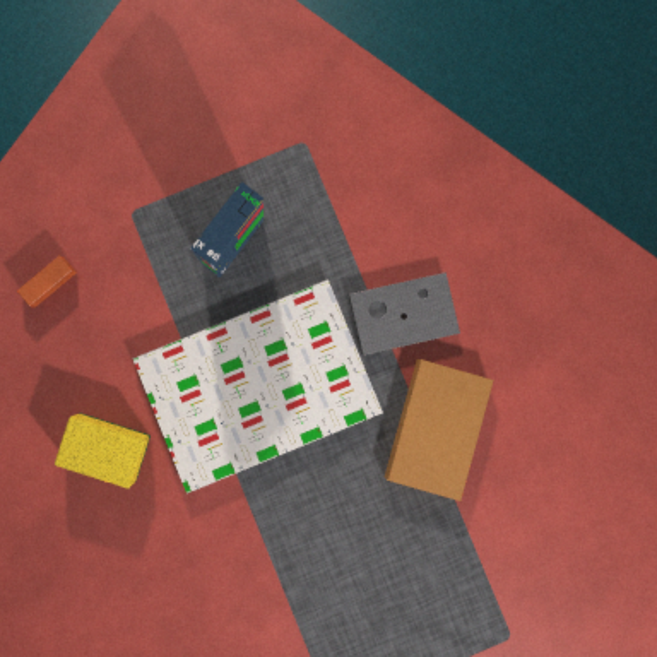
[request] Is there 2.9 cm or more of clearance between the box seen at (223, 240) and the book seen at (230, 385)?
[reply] Yep
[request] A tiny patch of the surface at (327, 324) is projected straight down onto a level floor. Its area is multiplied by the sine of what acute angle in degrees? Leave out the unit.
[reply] 90
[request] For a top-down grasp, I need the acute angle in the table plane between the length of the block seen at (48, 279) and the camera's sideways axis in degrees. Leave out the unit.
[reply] 41
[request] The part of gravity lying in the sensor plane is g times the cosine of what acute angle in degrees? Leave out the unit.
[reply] 84
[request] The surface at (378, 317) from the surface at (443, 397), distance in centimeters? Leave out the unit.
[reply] 11.5
